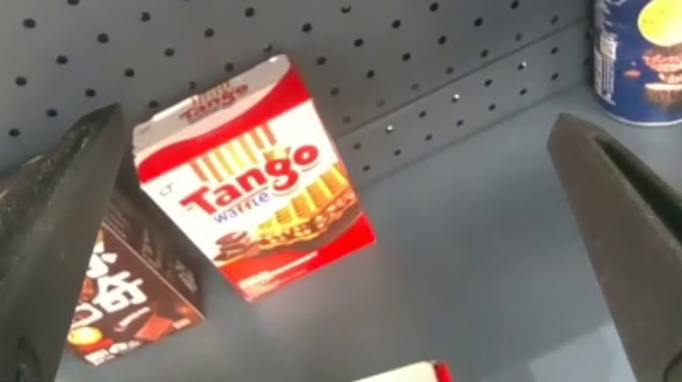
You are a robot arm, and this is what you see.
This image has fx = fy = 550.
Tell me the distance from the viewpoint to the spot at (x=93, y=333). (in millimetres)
349mm from the camera.

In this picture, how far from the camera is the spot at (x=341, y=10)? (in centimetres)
The depth is 30.8cm.

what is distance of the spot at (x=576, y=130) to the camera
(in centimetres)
Its depth is about 11.4cm.

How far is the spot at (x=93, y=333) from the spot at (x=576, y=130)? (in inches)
I get 13.1in.

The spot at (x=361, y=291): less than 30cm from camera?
No.

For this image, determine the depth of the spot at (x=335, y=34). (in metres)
The spot at (x=335, y=34) sits about 0.316m away.

